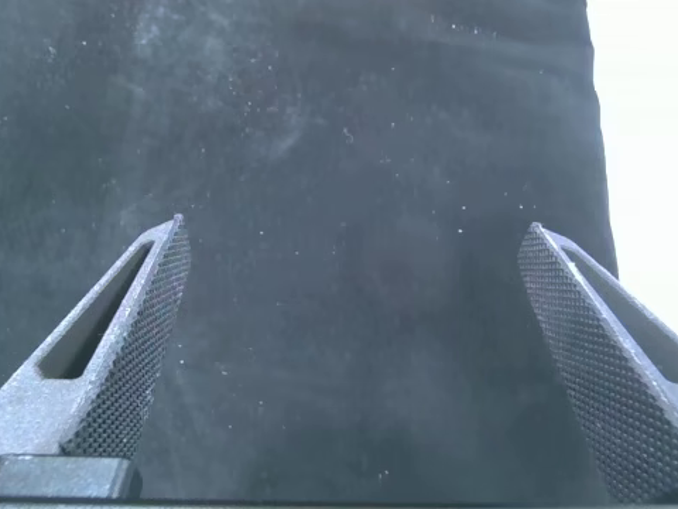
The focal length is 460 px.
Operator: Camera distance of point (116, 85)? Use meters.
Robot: 0.300 meters
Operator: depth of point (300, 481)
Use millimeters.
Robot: 255 millimeters
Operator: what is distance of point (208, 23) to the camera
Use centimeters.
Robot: 32.7 centimeters
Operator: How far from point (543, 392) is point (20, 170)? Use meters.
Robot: 0.356 meters
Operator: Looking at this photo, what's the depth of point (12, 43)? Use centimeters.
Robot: 29.3 centimeters
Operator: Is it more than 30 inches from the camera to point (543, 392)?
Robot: No
